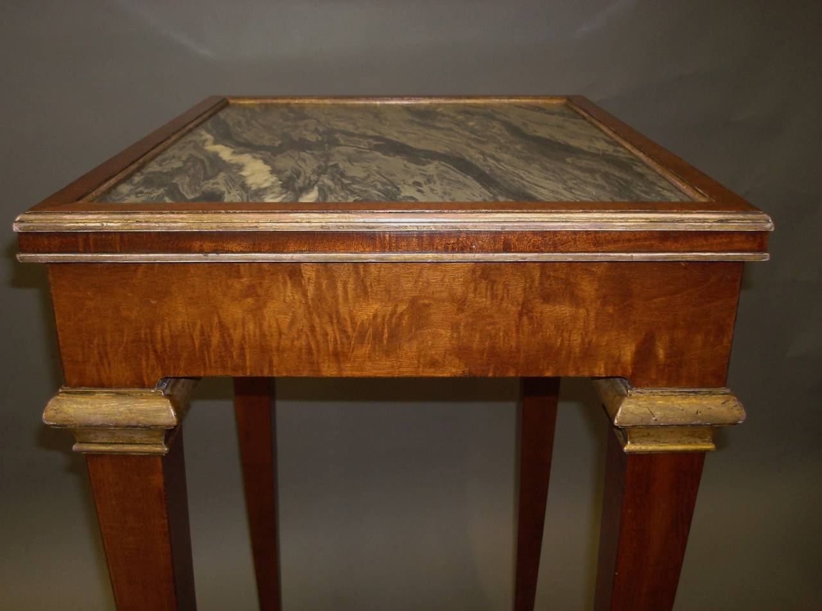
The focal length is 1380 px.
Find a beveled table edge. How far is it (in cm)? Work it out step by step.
Pixel: (405, 222)
Edges: (14, 228), (768, 222)
Size in pixels = sqrt((768 - 14)**2 + (228 - 222)**2) = 754 px
True size ~ 40.8 cm
Distance = focal length * true size / size in pixels = 1380 * 40.8 / 754 = 74.7 cm
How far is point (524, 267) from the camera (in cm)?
75.3
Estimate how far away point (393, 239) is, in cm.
74.8
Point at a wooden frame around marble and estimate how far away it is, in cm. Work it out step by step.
Pixel: (401, 217)
Edges: (20, 217), (769, 223)
Size in pixels = sqrt((769 - 20)**2 + (223 - 217)**2) = 749 px
True size ~ 40.7 cm
Distance = focal length * true size / size in pixels = 1380 * 40.7 / 749 = 75.0 cm
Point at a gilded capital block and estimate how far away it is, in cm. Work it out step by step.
Pixel: (122, 417)
Edges: (43, 420), (187, 409)
Size in pixels = sqrt((187 - 43)**2 + (420 - 409)**2) = 144 px
True size ~ 8.2 cm
Distance = focal length * true size / size in pixels = 1380 * 8.2 / 144 = 78.6 cm
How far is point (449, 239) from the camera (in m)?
0.748
